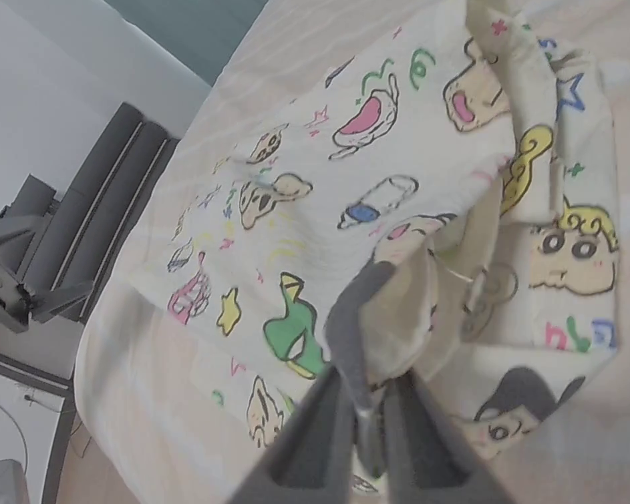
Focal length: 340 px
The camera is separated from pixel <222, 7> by 1.560 metres.
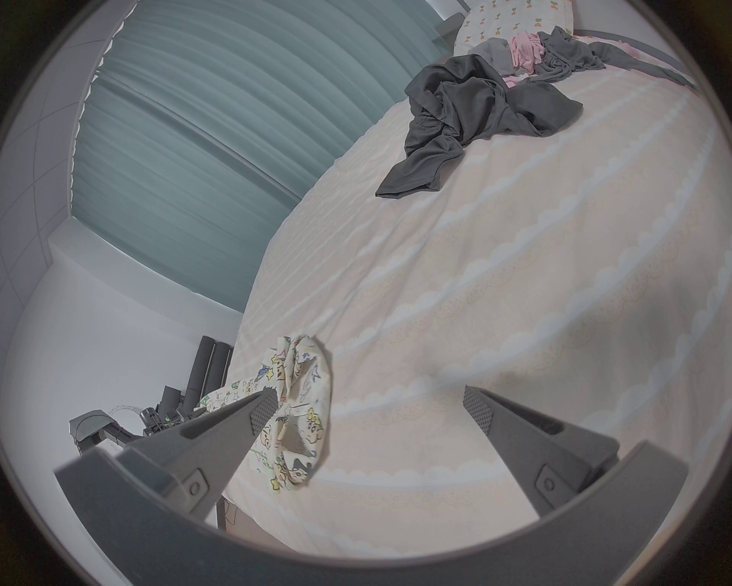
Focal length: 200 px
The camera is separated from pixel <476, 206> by 0.195 metres.
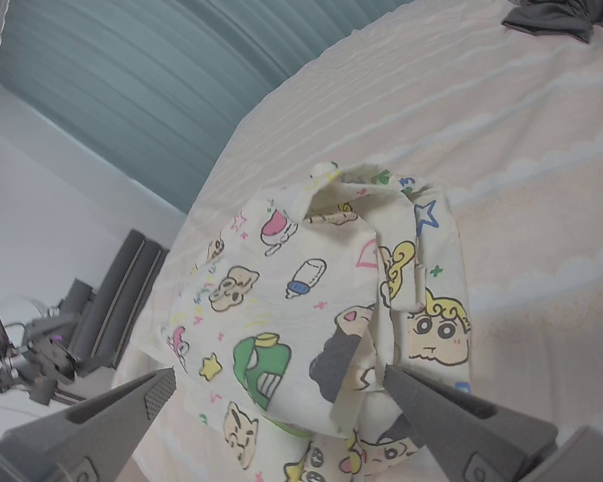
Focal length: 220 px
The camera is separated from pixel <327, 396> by 0.077 metres.
